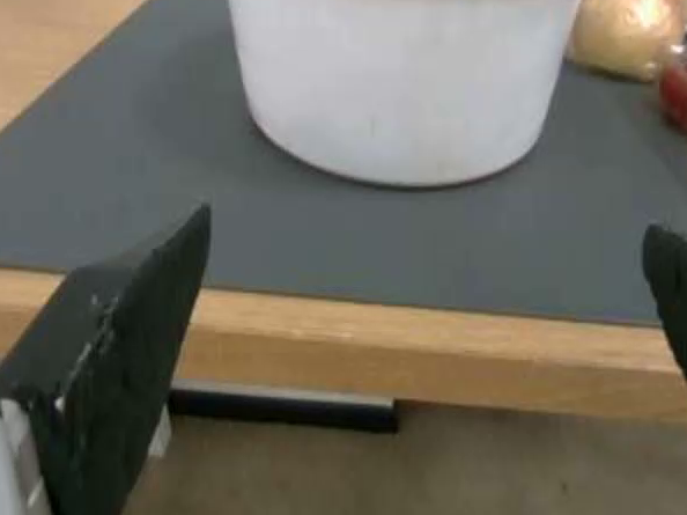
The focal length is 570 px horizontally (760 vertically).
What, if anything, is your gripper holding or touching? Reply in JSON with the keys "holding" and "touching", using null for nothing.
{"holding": null, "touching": null}
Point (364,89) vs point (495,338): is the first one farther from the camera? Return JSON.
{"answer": true}
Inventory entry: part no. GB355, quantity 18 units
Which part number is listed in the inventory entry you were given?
Part no. GB355
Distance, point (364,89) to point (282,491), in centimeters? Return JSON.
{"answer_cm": 98}
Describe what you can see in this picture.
A white container sits on a dark grey surface on a wooden-edged table, with a tan object and a red object partly visible at the upper right and dark gripper fingers at either side.
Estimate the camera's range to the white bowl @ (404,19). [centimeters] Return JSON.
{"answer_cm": 26}
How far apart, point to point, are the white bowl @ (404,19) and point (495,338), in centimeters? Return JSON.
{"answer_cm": 12}
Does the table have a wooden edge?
Yes, the table's edge is light-coloured wood.
